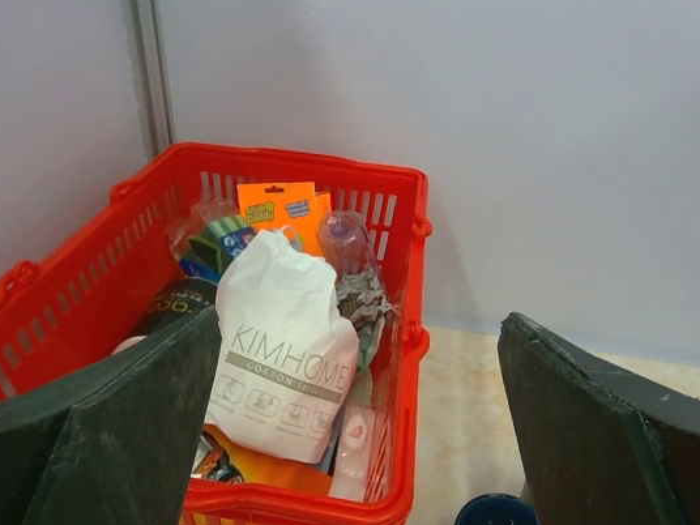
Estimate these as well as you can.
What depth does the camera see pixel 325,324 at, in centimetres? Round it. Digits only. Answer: 40
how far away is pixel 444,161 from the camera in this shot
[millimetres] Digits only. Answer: 626
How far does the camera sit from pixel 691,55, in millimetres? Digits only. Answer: 517
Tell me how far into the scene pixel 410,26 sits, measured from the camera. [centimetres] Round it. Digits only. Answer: 55
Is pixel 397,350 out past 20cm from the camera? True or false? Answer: true
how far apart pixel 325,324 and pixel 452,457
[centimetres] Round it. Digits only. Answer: 27
